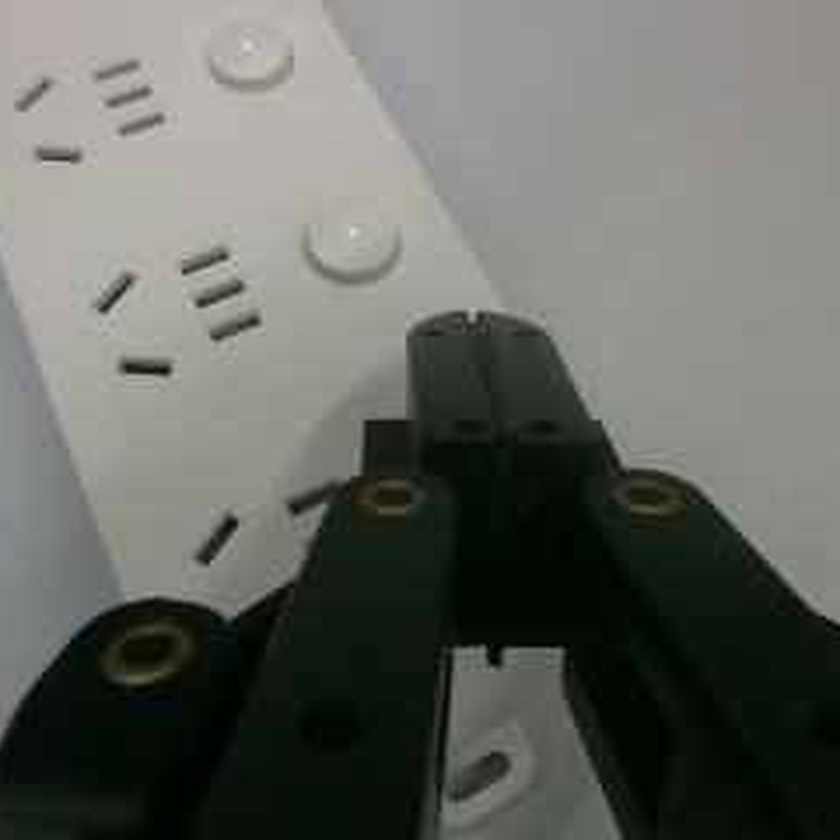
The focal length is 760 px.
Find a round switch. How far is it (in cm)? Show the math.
Pixel: (253, 61)
Opposite edges: (208, 54), (292, 54)
Span in the image = 292 − 208 = 84 px
Real span ≈ 1.5 cm
Distance = focal length × real span ÷ span in the image = 760 × 1.5 ÷ 84 = 13.6 cm
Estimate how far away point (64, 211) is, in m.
0.123
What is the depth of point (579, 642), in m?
0.082
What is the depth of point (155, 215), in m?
0.124
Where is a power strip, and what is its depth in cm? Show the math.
Pixel: (232, 250)
Opposite edges: (25, 325), (426, 180)
Span in the image = √((426 − 25)² + (325 − 180)²) = 426 px
Real span ≈ 6.8 cm
Distance = focal length × real span ÷ span in the image = 760 × 6.8 ÷ 426 = 12.1 cm
